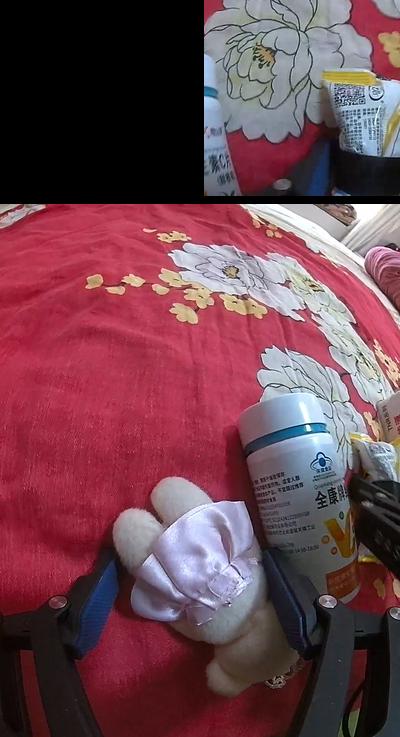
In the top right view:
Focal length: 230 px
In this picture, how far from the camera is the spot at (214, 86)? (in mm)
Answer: 107 mm
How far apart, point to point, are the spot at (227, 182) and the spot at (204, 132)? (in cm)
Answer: 2.4 cm
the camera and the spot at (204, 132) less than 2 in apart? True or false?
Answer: false
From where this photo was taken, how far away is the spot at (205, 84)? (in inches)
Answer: 4.0 in
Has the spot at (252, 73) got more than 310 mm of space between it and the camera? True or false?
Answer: false
